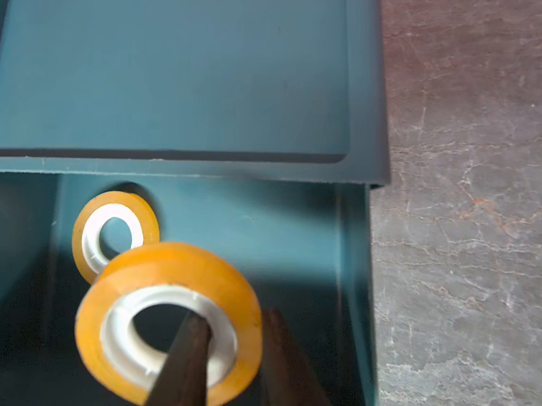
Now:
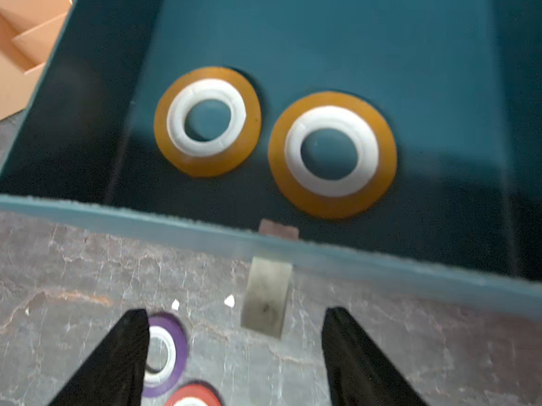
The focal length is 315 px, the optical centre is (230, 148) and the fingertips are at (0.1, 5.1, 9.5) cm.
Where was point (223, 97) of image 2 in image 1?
[122, 220]
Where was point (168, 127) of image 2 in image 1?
[84, 249]
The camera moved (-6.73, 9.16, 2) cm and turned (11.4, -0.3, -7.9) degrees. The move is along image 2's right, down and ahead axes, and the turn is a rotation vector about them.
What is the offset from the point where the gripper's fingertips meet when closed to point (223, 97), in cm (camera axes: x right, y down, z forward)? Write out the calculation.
In image 1: (122, 220)
Lens distortion: small
Without the rotation = (122, 220) rotated by (-11.4, 0.3, 7.9) degrees = (103, 273)
Disparity in y = 273 − 97 = 176 px
Pixels from centre = 273 − 148 = 125 px
Depth = (focal length × move down − pixels from centre × move ahead) / disparity = (315 × 9.16 − 125 × 2) / 176 = (2885.4 − 250) / 176 = 2635.4 / 176 = 15.0 cm
Right of the camera = (x − centre x) × depth / focal length = (223 − 230) × 15.0 / 315 = -0.3 cm
Down from the camera = (y − centre y) × depth / focal length = (97 − 148) × 15.0 / 315 = -2.4 cm
From the fingertips = (right, down, depth) − fingertips = (-0.3, -2.4, 15.0) − (0.1, 5.1, 9.5) = (-0.4, -7.5, 5.5) cm
Would closing now pinch that exact spot? no
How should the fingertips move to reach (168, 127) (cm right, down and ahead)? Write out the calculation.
In image 1: (84, 249)
Lens distortion: small
Without the rotation = (84, 249) rotated by (-11.4, 0.3, 7.9) degrees = (56, 300)
Disparity in y = 300 − 127 = 173 px
Pixels from centre = 300 − 148 = 152 px
Depth = (focal length × move down − pixels from centre × move ahead) / disparity = (315 × 9.16 − 152 × 2) / 173 = (2885.4 − 304) / 173 = 2581.4 / 173 = 14.9 cm
Right of the camera = (x − centre x) × depth / focal length = (168 − 230) × 14.9 / 315 = -2.9 cm
Down from the camera = (y − centre y) × depth / focal length = (127 − 148) × 14.9 / 315 = -1.0 cm
From the fingertips = (right, down, depth) − fingertips = (-2.9, -1.0, 14.9) − (0.1, 5.1, 9.5) = (-3.0, -6.1, 5.4) cm
Would closing now pinch that exact spot? no
